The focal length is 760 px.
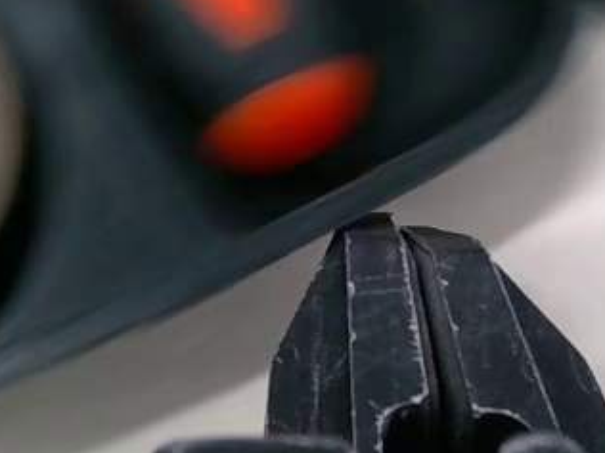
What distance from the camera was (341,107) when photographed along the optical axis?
0.101m

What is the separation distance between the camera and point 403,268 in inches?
3.55

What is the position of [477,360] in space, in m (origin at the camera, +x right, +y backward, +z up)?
(0.016, -0.071, -0.013)

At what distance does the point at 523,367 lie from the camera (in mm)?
70

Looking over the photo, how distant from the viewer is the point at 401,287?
0.084m

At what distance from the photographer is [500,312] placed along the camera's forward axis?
79 millimetres

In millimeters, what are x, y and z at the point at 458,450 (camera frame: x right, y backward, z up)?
(14, -67, -20)

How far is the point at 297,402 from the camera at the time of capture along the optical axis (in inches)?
2.82

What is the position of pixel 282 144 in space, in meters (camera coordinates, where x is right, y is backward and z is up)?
(-0.002, -0.099, 0.011)

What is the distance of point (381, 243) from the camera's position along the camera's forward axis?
0.098 metres

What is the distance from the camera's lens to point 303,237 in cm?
8.4

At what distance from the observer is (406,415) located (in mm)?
67
